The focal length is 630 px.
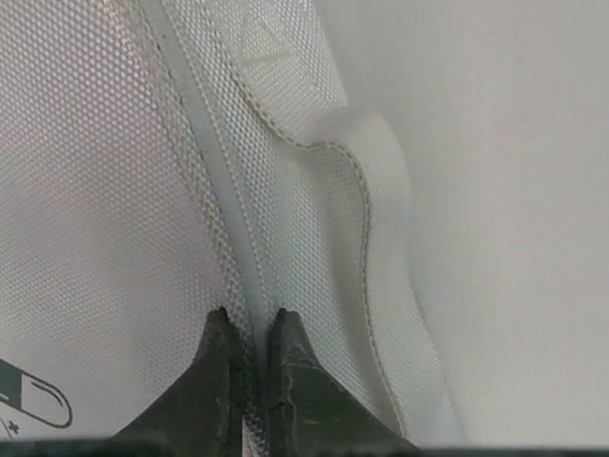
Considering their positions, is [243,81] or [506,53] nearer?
[243,81]

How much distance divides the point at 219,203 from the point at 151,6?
0.04 m

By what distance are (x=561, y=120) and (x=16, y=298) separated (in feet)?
0.52

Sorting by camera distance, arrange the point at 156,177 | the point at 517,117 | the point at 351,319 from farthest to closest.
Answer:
1. the point at 517,117
2. the point at 351,319
3. the point at 156,177

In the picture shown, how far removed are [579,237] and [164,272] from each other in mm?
120

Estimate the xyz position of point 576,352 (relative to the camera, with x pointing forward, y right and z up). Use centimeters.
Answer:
(19.8, 8.4, -3.9)

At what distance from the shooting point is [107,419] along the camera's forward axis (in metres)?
0.17

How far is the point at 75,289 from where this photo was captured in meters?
0.16

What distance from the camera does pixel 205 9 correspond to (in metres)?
0.13

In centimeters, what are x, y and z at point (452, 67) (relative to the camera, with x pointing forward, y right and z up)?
(18.8, 4.3, 4.7)

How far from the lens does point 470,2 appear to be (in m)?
0.18

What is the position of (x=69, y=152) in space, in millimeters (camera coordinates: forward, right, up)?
(145, -55, 18)

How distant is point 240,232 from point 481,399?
5.16 inches

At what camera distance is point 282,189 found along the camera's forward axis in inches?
5.48

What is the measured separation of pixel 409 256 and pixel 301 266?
81mm

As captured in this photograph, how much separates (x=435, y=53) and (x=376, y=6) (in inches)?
0.91

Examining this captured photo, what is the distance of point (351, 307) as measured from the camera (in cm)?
16.0

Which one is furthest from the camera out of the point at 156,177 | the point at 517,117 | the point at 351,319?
the point at 517,117

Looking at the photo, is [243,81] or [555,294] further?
[555,294]

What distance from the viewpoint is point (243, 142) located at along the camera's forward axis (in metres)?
0.13

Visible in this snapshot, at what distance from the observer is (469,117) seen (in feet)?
0.62

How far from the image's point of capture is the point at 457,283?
0.21 metres

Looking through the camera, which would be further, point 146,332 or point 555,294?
point 555,294
